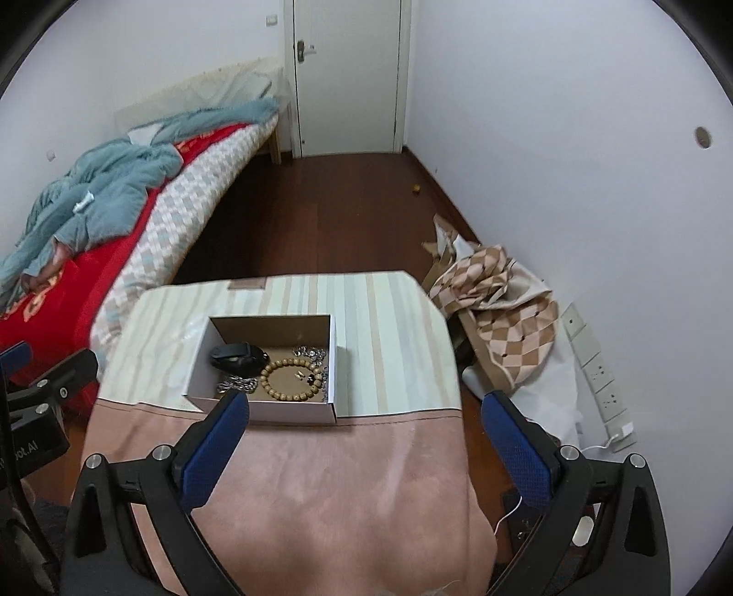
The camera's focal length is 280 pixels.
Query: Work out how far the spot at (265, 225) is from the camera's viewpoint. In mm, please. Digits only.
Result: 1381
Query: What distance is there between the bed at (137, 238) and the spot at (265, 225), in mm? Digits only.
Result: 889
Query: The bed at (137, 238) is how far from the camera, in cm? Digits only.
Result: 53.5
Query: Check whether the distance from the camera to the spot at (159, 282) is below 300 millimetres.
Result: No.
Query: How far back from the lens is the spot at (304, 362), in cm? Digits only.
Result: 37.3
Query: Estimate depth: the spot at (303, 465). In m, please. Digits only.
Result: 0.290
